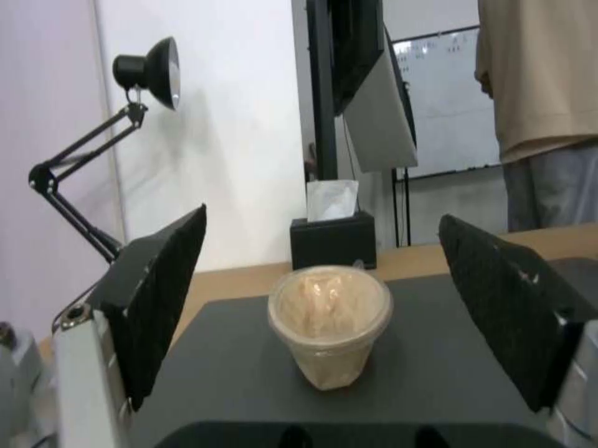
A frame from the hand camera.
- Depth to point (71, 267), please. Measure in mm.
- 881 millimeters, roughly.
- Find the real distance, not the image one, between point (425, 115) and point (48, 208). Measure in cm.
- Best guess: 275.9 centimeters.
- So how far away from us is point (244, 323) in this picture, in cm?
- It's 53.8 centimeters away.
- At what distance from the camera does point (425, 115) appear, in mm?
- Around 2733 millimeters.
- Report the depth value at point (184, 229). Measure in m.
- Close to 0.108 meters.
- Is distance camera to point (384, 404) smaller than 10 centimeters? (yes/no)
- No.
